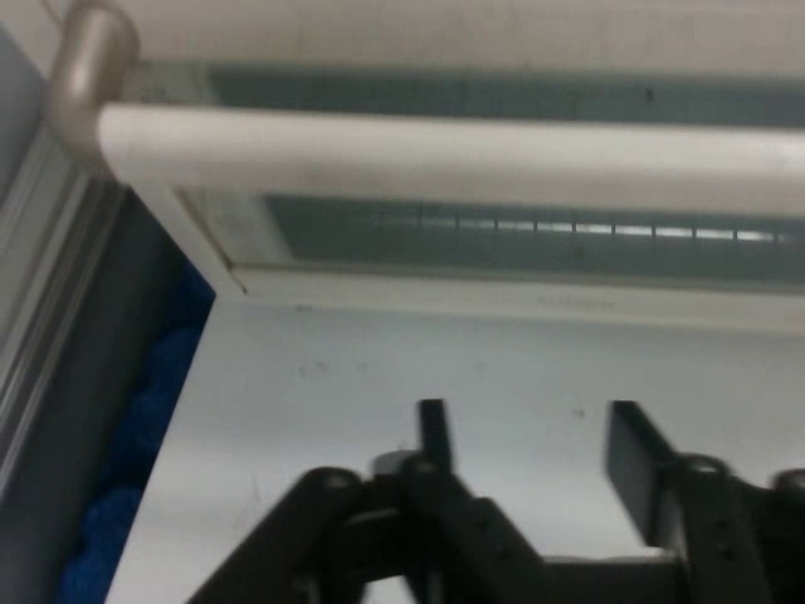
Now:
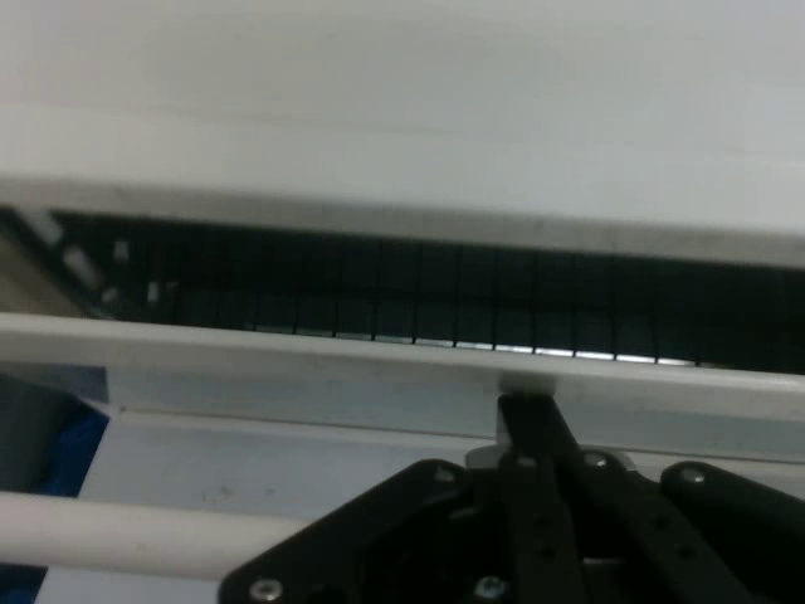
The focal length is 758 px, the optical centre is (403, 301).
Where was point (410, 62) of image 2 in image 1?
out of view
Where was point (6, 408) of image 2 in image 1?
[106, 321]
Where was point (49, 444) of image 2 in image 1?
[144, 358]
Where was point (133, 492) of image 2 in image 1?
[235, 370]
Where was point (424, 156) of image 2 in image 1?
out of view
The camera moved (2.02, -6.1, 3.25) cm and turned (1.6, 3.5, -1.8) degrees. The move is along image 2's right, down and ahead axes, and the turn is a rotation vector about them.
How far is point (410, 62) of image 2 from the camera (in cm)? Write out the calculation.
In image 1: out of view, so can't triangulate
Estimated depth ≈ 20.2 cm
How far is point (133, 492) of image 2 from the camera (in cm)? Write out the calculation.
In image 1: (235, 370)
Lens distortion: small
Corrected for the turn = (235, 370) rotated by (-1.6, -3.5, 1.8) degrees = (183, 387)
Disparity in y = 387 − 492 = -105 px
Pixels from centre = 387 − 301 = 86 px
Depth = (focal length × move down − pixels from centre × move ahead) / disparity = (758 × (-6.1) − 86 × 3.25) / (-105) = (-4623.8 − 279.5) / (-105) = -4903.3 / (-105) = 46.7 cm
